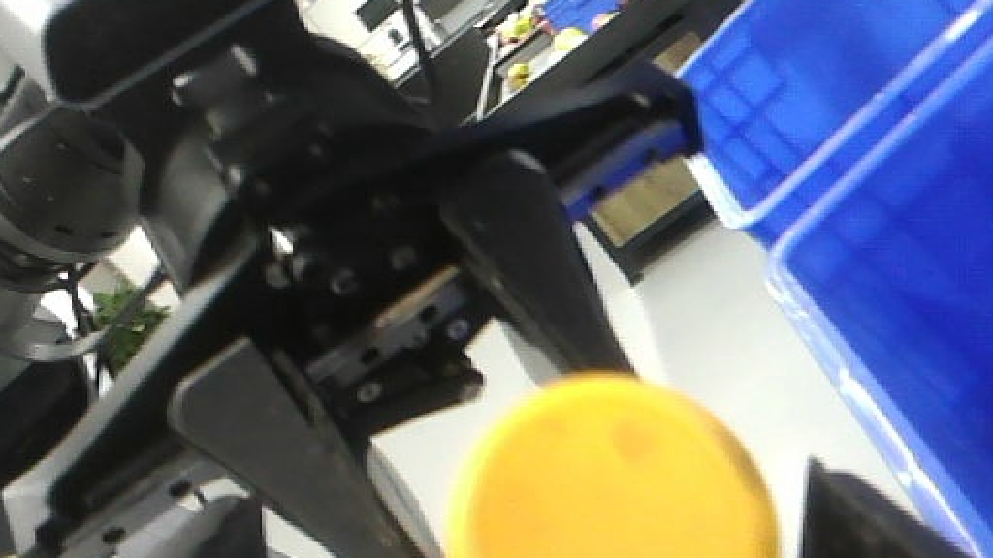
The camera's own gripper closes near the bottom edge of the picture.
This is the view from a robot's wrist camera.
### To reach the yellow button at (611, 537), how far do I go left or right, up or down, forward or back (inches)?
right by 0.3 inches, up by 0.4 inches, back by 0.4 inches

